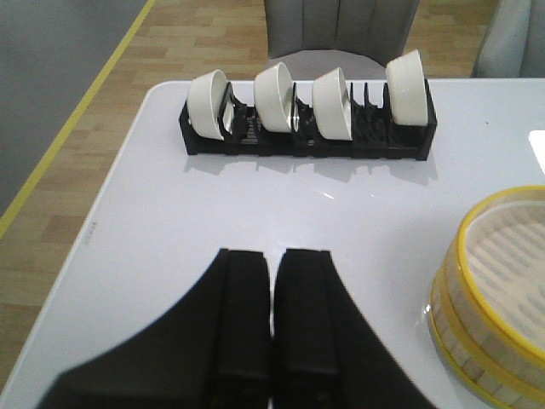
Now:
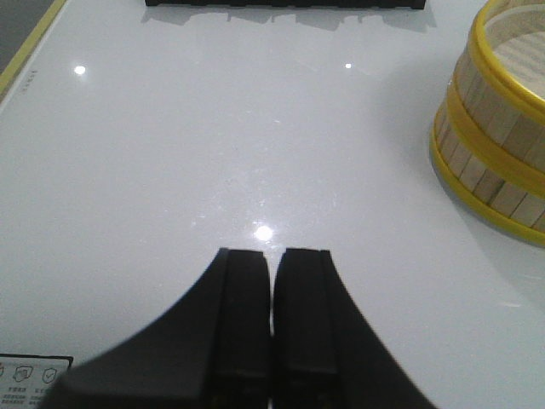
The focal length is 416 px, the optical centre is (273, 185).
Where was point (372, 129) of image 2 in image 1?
[378, 290]
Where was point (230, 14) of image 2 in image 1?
[258, 164]
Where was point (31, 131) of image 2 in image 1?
[96, 287]
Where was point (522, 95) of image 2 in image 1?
[490, 321]
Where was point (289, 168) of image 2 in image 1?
hidden
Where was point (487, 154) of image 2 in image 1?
[469, 347]
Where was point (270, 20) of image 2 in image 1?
[292, 170]
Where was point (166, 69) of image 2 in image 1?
[205, 222]
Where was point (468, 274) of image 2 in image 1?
out of view
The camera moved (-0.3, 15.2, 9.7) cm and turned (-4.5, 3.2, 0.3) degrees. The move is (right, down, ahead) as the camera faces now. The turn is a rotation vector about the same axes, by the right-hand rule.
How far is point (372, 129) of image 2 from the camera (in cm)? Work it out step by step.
Same point in image 1: (378, 290)
Lens distortion: small
With the camera's turn undone = (378, 290) rotated by (4.5, -3.2, -0.3) degrees = (353, 254)
Disparity in y = 254 − 129 = 125 px
Pixels from centre = 254 − 185 = 69 px
Depth = (focal length × move down − pixels from centre × move ahead) ÷ disparity = (416 × 15.2 − 69 × 9.7) ÷ 125 = (6323.2 − 669.3) ÷ 125 = 5653.9 ÷ 125 = 45.2 cm
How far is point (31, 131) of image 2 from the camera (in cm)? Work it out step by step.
Same point in image 1: (96, 287)
Lens distortion: small
With the camera's turn undone = (96, 287) rotated by (4.5, -3.2, -0.3) degrees = (71, 256)
Disparity in y = 256 − 131 = 125 px
Pixels from centre = 256 − 185 = 71 px
Depth = (focal length × move down − pixels from centre × move ahead) ÷ disparity = (416 × 15.2 − 71 × 9.7) ÷ 125 = (6323.2 − 688.7) ÷ 125 = 5634.5 ÷ 125 = 45.1 cm
